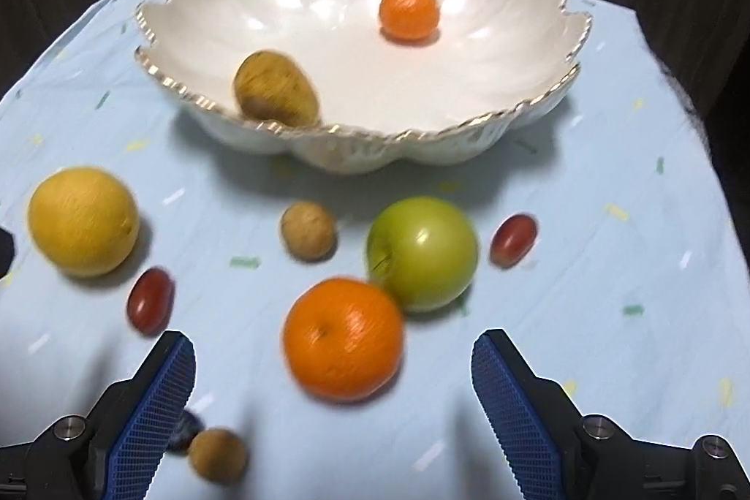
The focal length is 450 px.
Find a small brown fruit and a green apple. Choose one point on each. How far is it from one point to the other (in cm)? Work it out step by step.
Small brown fruit: at (308, 230), depth ≈ 20.1 cm
Green apple: at (422, 252), depth ≈ 16.8 cm
Difference across the image ≈ 4.5 cm
Depth difference = 20.1 - 16.8 = 3.3 cm
Distance = sqrt(difference across the image^2 + depth difference^2) = sqrt(4.5^2 + 3.3^2) = 5.6 cm
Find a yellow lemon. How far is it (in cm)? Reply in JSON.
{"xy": [82, 221], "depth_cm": 18.0}
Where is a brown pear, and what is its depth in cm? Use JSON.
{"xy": [274, 90], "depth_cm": 21.4}
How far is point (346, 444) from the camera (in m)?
0.160
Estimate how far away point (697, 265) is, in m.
0.186
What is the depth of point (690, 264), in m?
0.187
